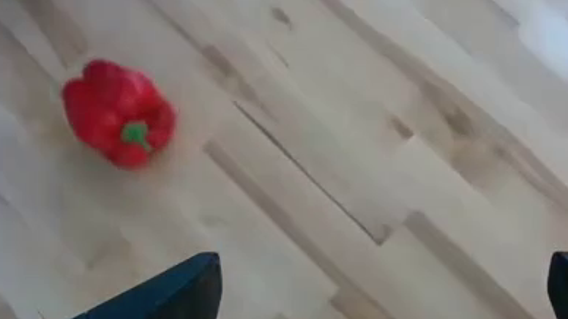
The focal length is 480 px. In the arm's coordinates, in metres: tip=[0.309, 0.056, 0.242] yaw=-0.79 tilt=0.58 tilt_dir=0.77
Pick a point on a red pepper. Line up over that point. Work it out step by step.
Red pepper: pixel (122, 114)
Where the gripper would land: (365, 300)
Offset right in the image ~ -0.167 m
Offset up in the image ~ 0.122 m
Image right, in the arm's axes = (cos(yaw), sin(yaw)) = (cos(-0.79), sin(-0.79)) = (0.704, -0.710)
Image up, in the arm's axes = (-sin(yaw), cos(yaw)) = (0.710, 0.704)
Move = offset right * image right + offset up * image up = -0.167 * (0.704, -0.710) + 0.122 * (0.710, 0.704) = (-0.031, 0.204) m
Goal = tip + move = (0.309, 0.056) + (-0.031, 0.204) = (0.278, 0.260) m
Length of the move = sqrt((-0.031)**2 + 0.204**2) = 0.206 m
Lined up to begin with (within 0.02 m)? 0.206 >= 0.02, so no
